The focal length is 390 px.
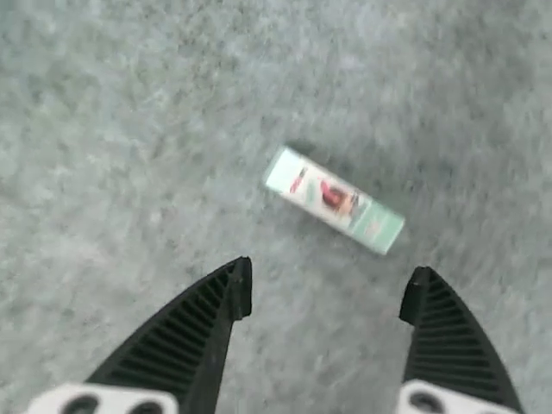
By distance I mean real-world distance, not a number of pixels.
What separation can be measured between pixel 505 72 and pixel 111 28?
6.78 inches

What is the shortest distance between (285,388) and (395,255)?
8.4 centimetres

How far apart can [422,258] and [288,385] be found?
90 mm

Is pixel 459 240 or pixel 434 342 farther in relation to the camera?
pixel 459 240

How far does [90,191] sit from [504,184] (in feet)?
0.62

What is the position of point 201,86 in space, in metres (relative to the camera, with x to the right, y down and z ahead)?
(-0.035, -0.051, 0.164)

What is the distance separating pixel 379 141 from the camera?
0.580 ft

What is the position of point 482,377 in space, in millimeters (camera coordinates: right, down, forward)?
(41, 35, 81)

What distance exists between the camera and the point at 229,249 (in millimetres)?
176

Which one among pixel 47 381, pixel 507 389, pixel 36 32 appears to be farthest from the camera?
pixel 47 381

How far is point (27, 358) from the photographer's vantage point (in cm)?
17.3

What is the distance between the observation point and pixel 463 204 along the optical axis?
7.35 inches

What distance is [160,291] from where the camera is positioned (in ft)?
0.57

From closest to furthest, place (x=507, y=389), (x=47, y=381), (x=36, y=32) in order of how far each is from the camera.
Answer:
(x=507, y=389) → (x=36, y=32) → (x=47, y=381)

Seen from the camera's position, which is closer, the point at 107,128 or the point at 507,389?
the point at 507,389

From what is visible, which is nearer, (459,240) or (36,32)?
(36,32)

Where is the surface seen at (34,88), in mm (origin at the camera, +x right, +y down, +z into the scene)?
(-100, -48, 156)

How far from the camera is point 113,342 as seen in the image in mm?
176

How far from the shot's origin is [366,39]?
169 millimetres

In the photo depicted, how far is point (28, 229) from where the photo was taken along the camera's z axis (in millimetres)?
164

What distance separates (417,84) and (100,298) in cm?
17.0

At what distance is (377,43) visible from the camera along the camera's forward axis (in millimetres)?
170
